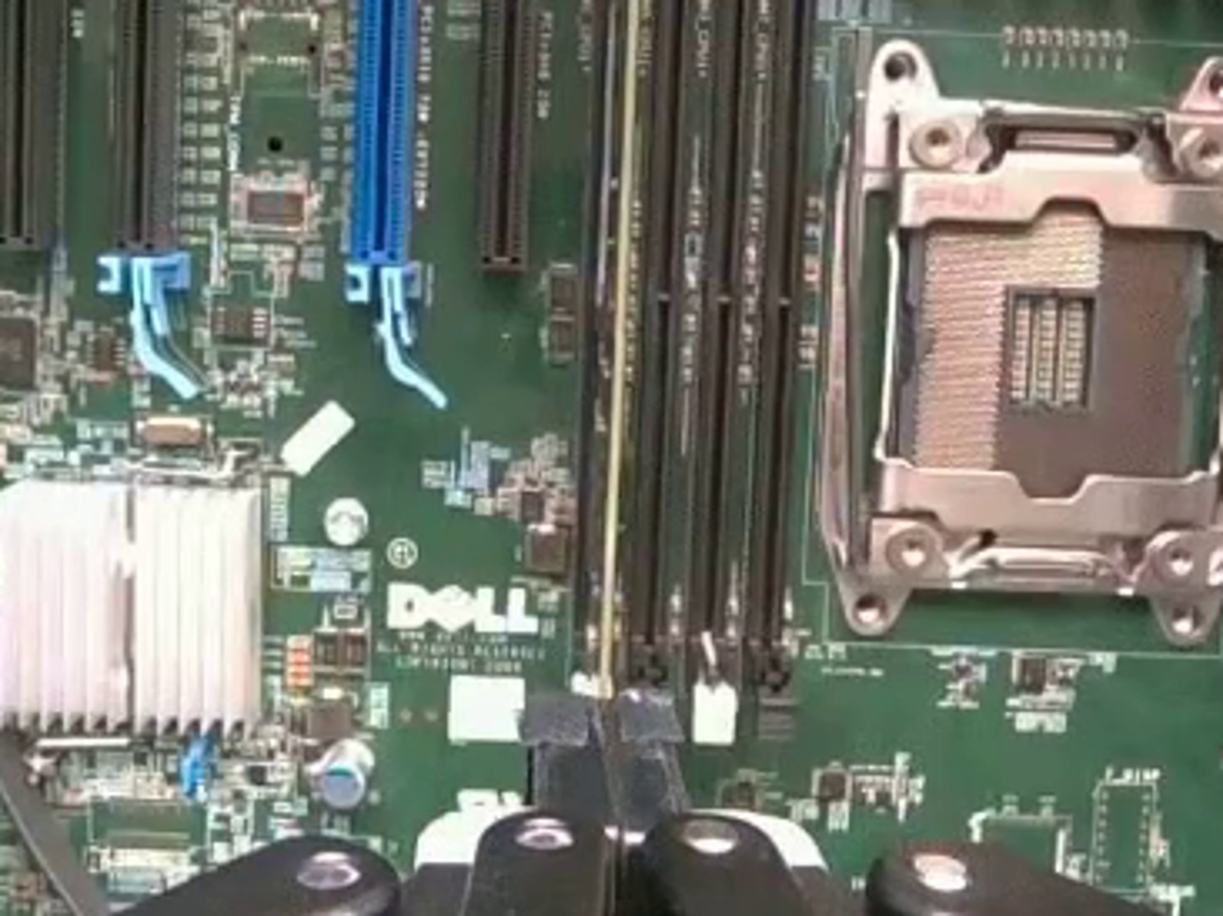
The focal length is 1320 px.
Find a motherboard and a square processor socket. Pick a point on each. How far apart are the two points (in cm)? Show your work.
Motherboard: at (803, 309), depth: about 22.8 cm
Square processor socket: at (1054, 432), depth: about 22.7 cm
Difference across the image: about 4.9 cm
Depth difference = 22.8 - 22.7 = 0.1 cm
Distance = sqrt(difference across the image^2 + depth difference^2) = sqrt(4.9^2 + 0.1^2) = 4.9 cm
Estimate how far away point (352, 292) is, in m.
0.216
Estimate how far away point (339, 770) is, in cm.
23.3
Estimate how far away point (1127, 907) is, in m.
0.095
